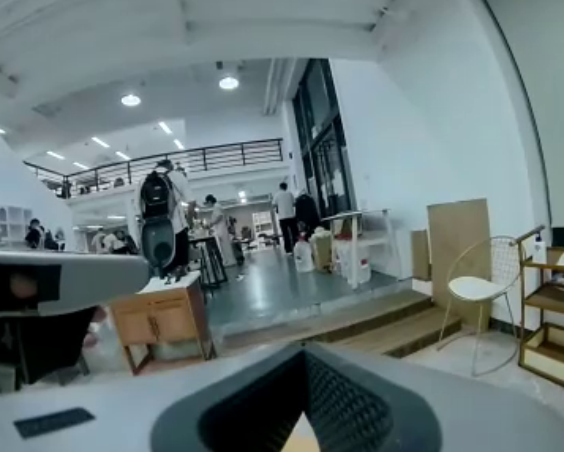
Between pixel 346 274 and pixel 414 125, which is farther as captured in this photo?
pixel 346 274

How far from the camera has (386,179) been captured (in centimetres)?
253.2

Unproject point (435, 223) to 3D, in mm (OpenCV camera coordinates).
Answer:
(1339, -19, 1839)

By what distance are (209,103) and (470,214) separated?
200.61 inches

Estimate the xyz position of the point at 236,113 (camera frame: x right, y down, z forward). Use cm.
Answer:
(-102.1, -244.3, 485.8)

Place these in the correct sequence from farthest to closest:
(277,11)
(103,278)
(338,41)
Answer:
(338,41), (277,11), (103,278)

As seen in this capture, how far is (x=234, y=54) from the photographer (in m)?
1.907

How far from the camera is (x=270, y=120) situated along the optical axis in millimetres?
5018

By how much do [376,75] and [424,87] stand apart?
0.800 metres

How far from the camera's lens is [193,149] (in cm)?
478.0

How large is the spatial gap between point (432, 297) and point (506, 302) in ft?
2.229

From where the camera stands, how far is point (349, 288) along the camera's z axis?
7.645 feet

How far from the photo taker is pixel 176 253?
2.102m

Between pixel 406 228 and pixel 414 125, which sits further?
pixel 406 228

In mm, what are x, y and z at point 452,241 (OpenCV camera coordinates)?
(1387, 126, 1660)

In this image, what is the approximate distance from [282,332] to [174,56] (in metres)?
2.529

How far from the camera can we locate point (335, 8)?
168.8cm

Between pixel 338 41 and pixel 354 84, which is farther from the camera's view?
pixel 354 84

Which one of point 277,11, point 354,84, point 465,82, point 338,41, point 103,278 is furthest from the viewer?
point 354,84

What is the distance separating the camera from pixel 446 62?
1.371m

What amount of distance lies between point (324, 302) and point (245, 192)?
3.402 m

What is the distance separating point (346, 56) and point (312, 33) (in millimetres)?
434

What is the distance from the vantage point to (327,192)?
4670mm
